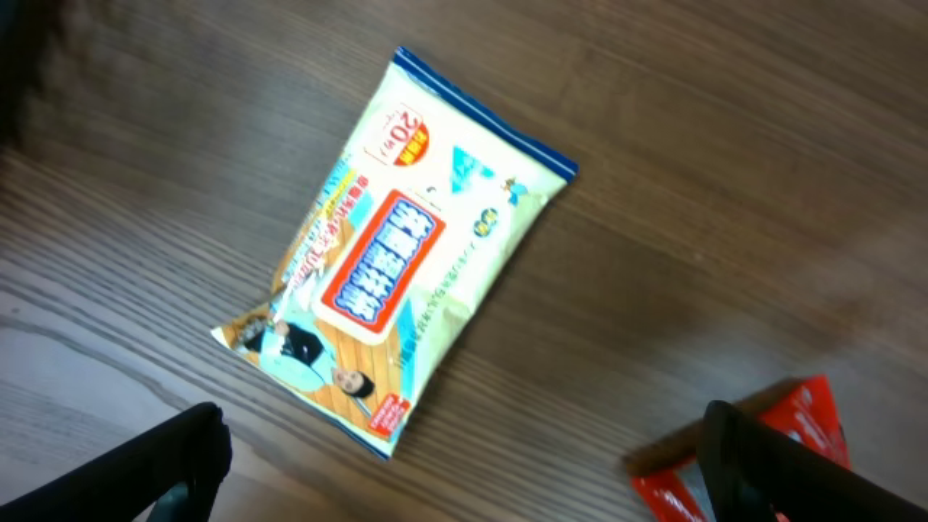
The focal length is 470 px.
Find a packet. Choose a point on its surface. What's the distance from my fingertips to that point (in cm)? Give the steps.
Where the fingertips would meet: pixel (457, 429), depth ≈ 9.5 cm
Packet: pixel (440, 187), depth ≈ 29.6 cm
Ahead = object depth - fingertip depth = 29.6 - 9.5 = 20.1 cm
Right of the fingertips ≈ -1.3 cm
Down from the fingertips ≈ -8.1 cm
Distance = √(ahead² + right² + down²) = √(20.1² + (-1.3)² + (-8.1)²) = 21.7 cm
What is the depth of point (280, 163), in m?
0.316
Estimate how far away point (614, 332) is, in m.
0.333
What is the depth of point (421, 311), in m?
0.293
